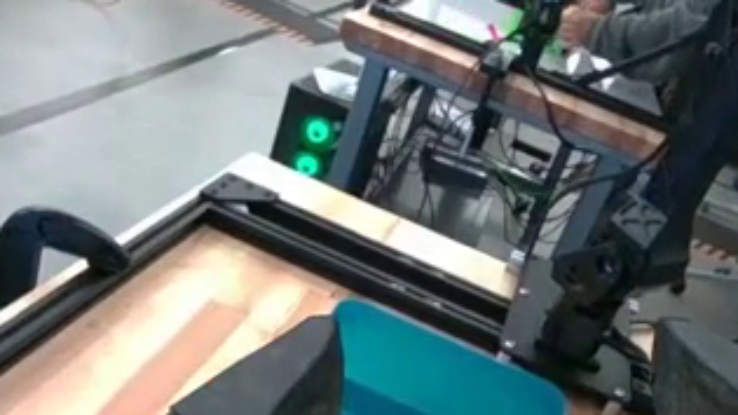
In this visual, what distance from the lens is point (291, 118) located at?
2.332 metres

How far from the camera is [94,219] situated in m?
2.304

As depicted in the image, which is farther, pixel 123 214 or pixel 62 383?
pixel 123 214

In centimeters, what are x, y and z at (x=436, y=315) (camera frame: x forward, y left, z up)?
(70.5, -6.5, -10.1)

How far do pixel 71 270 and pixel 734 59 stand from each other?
0.530 meters

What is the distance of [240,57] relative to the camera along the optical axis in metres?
3.943

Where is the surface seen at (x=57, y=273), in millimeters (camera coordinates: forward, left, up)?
(631, 249, -53)

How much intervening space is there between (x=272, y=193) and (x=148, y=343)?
26.4cm

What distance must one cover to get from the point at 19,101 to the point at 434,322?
8.314 feet

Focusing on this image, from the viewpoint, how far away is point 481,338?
2.285ft

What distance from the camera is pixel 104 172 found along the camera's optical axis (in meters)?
2.565

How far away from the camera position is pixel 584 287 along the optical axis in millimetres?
652

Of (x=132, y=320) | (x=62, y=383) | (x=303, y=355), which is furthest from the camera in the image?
(x=132, y=320)

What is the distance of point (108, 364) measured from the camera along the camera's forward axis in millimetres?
542

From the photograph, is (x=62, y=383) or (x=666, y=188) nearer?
(x=62, y=383)

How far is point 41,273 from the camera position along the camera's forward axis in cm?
63.0

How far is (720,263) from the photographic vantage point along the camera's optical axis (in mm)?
2949

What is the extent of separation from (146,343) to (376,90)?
125.6 cm

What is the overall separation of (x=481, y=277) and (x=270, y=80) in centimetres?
310.4

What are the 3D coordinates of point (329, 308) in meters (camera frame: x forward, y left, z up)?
(0.681, 0.034, -0.090)

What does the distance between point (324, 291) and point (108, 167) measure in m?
2.067

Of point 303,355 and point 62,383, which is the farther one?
point 62,383

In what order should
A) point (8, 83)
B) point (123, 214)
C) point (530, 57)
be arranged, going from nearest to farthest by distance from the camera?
point (530, 57) → point (123, 214) → point (8, 83)
